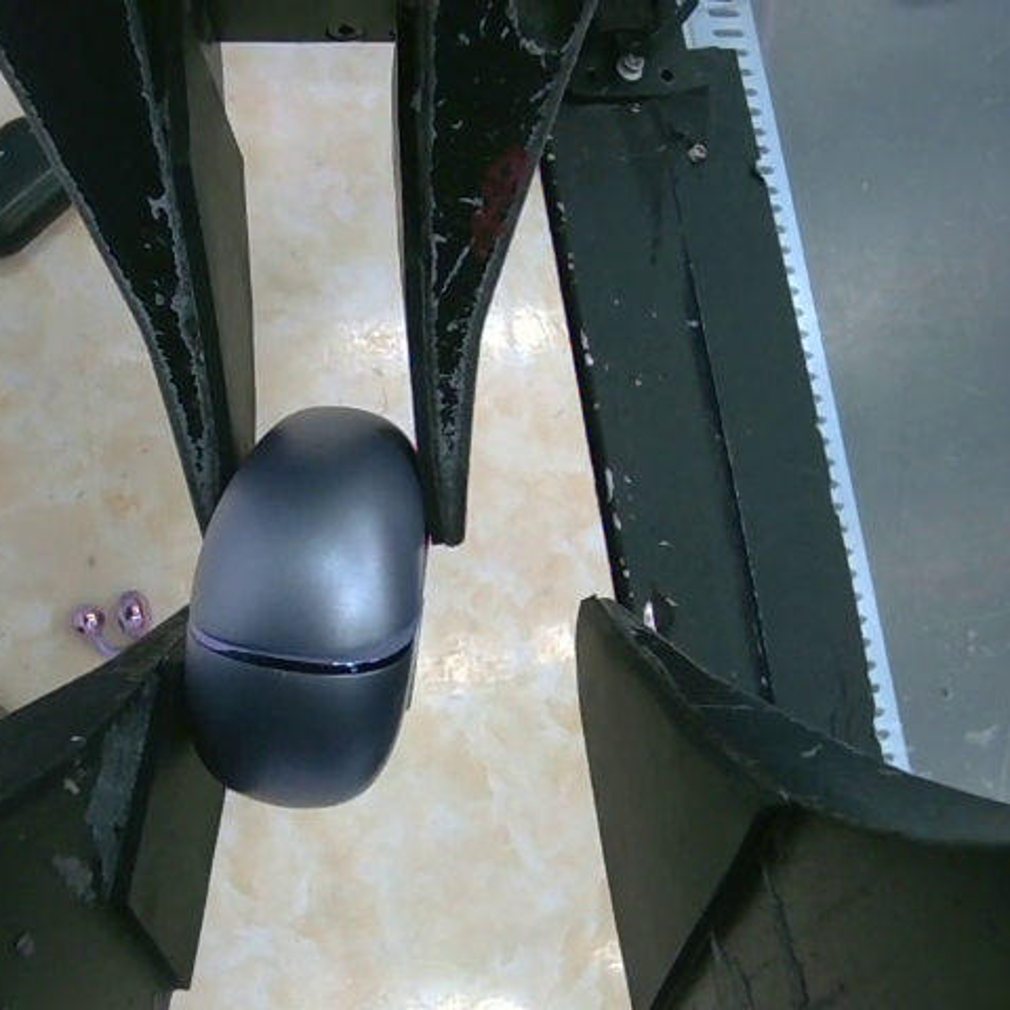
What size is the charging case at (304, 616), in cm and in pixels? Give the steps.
Physical span ≈ 5.1 cm
Edges: (280, 806), (332, 406)
Span in pixels = √((332 - 280)² + (806 - 406)²) = 403 px
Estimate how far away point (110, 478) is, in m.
0.370
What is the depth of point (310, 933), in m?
0.361
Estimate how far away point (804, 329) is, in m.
0.452
